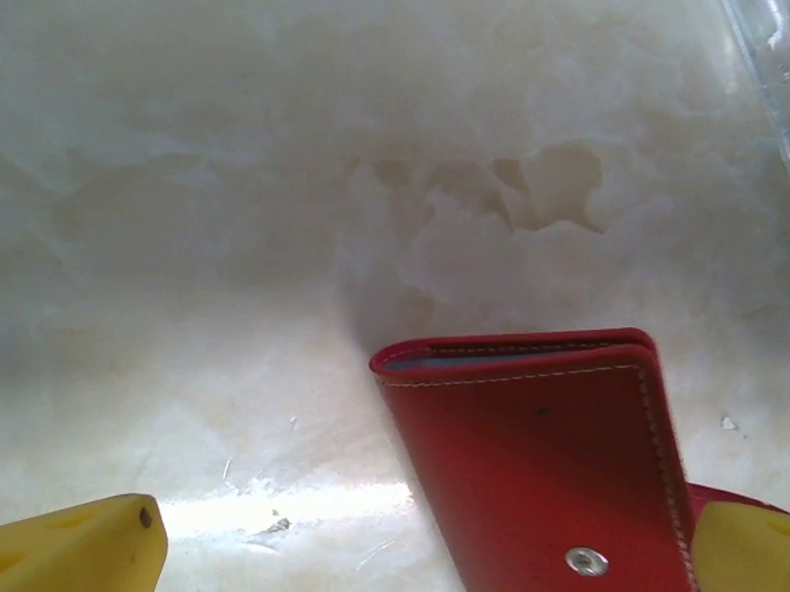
Fingertips to the small red folding wallet near (539, 441), what's the distance? Tell me briefly. -> The distance from the fingertips to the small red folding wallet near (539, 441) is 2.9 cm.
